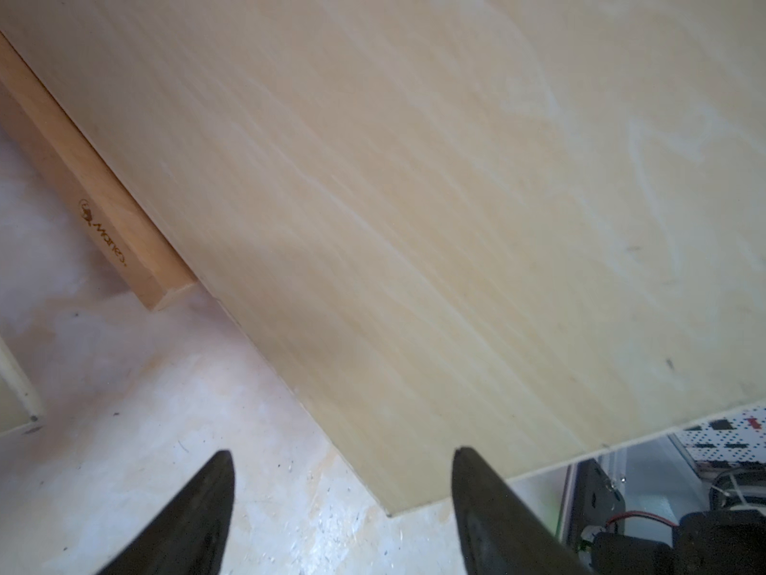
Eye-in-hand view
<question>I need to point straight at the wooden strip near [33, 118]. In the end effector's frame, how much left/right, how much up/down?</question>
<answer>6.4 inches left; 3.3 inches up</answer>
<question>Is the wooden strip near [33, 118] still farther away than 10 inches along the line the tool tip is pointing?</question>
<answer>no</answer>
